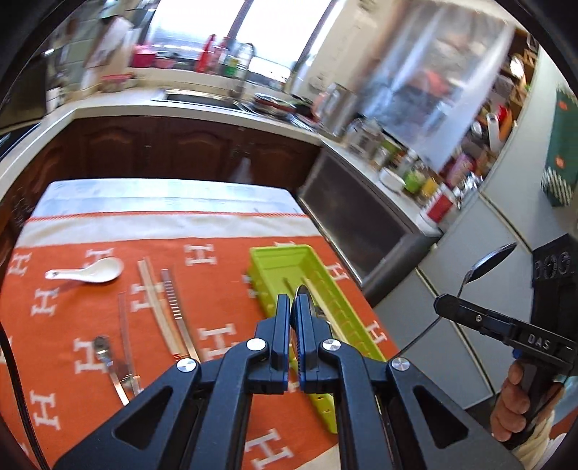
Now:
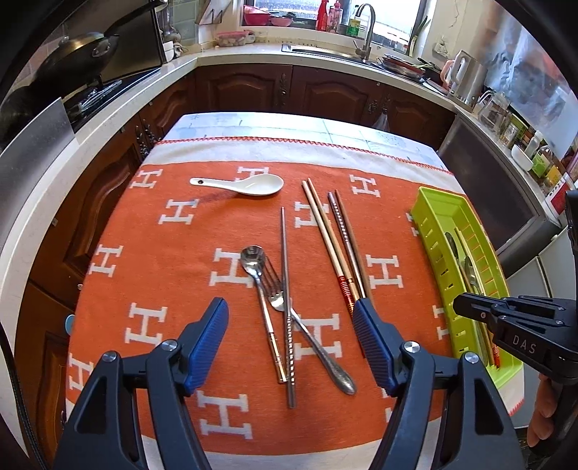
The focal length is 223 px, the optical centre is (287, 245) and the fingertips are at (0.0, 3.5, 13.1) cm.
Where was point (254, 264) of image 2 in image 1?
[103, 352]
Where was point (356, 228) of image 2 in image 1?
[189, 303]
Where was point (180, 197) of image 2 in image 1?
[44, 286]
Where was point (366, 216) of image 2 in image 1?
[200, 287]
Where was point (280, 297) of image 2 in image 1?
[128, 379]
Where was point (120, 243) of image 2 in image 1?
[9, 333]
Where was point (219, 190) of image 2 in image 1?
[70, 280]
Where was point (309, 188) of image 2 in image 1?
[146, 267]
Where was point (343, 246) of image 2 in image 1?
[175, 324]
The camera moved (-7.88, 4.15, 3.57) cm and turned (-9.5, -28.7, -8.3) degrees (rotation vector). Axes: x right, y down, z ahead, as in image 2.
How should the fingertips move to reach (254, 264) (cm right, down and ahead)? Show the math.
Same point in image 1: (103, 352)
Lens distortion: too large to triangulate
Estimated depth ~ 22.8 cm
Right of the camera = (x - centre x) * depth / focal length = (254 - 287) * 22.8 / 223 = -3.4 cm
Down from the camera = (y - centre y) * depth / focal length = (264 - 245) * 22.8 / 223 = 1.9 cm
Offset = (right, down, depth) - fingertips = (-3.4, 1.9, 22.8) - (0.0, 3.5, 13.1) = (-3.4, -1.6, 9.7) cm
Between the fingers? no
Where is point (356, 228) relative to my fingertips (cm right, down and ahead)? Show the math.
Same point in image 1: (189, 303)
Lens distortion: too large to triangulate
Estimated depth ~ 27.9 cm
Right of the camera ~ 8.9 cm
Down from the camera ~ -2.2 cm
Offset = (right, down, depth) - fingertips = (8.9, -2.2, 27.9) - (0.0, 3.5, 13.1) = (8.9, -5.7, 14.8) cm
Between the fingers? no
